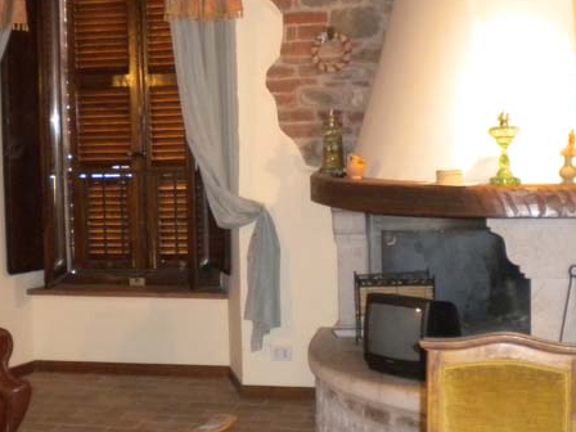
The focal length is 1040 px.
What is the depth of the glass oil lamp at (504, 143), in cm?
428.3
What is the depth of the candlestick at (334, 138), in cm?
528.0
